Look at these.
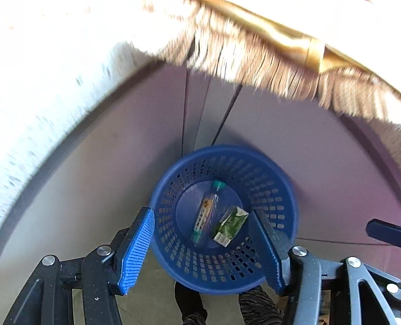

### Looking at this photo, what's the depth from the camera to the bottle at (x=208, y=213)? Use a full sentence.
The distance from the camera to the bottle at (x=208, y=213) is 464 mm.

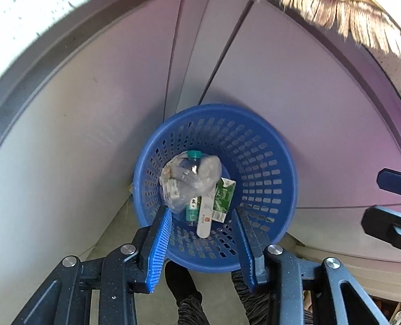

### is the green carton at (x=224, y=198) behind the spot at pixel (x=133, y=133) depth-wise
yes

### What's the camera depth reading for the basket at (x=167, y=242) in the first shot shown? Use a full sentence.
The basket at (x=167, y=242) in the first shot shown has a depth from the camera of 325 mm.

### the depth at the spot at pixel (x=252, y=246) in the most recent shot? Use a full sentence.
The distance between the lens and the spot at pixel (x=252, y=246) in the most recent shot is 79 mm.

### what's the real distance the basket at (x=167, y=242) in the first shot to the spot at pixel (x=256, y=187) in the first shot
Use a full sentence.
Between the basket at (x=167, y=242) in the first shot and the spot at pixel (x=256, y=187) in the first shot, the distance is 197 mm.

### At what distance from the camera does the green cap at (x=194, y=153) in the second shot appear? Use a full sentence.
Seen from the camera, the green cap at (x=194, y=153) in the second shot lies at a depth of 448 mm.

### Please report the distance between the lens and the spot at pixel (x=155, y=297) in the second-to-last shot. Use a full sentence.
The spot at pixel (x=155, y=297) in the second-to-last shot sits 590 mm from the camera.

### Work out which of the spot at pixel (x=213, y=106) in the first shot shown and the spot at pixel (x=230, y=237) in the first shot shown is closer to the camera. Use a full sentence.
Out of the spot at pixel (x=213, y=106) in the first shot shown and the spot at pixel (x=230, y=237) in the first shot shown, closest to the camera is the spot at pixel (x=213, y=106) in the first shot shown.

